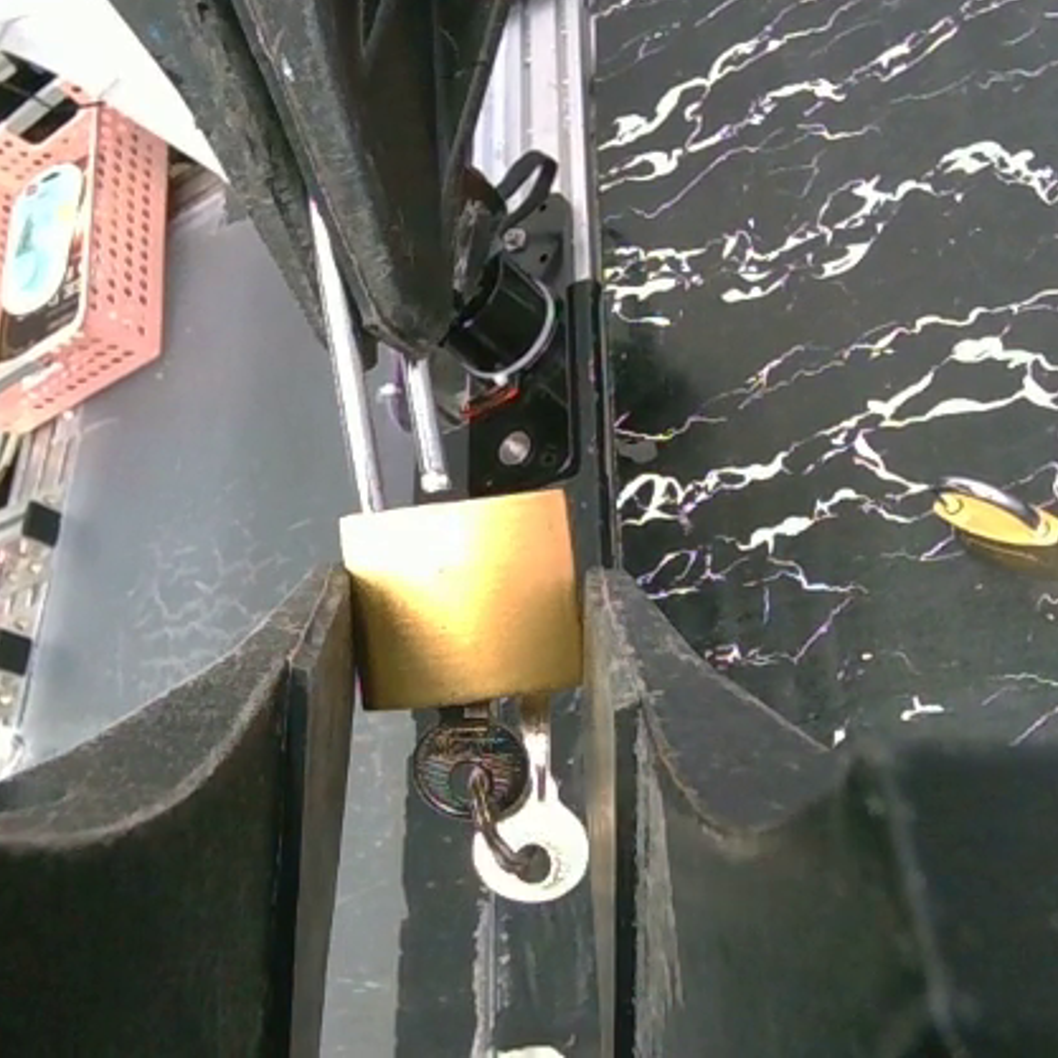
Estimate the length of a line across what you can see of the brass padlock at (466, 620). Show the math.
Real size ~ 2.6 cm
Edges: (452, 502), (477, 701)
Size in pixels = sqrt((477 - 452)**2 + (701 - 502)**2) = 201 px
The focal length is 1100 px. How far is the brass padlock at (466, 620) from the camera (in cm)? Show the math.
Distance = focal length * real size / size in pixels = 1100 * 2.6 / 201 = 14.2 cm
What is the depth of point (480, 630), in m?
0.141
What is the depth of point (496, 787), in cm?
14.9
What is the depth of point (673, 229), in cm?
61.9
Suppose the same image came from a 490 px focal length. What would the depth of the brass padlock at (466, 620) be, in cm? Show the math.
Distance = focal length * real size / size in pixels = 490 * 2.6 / 201 = 6.3 cm
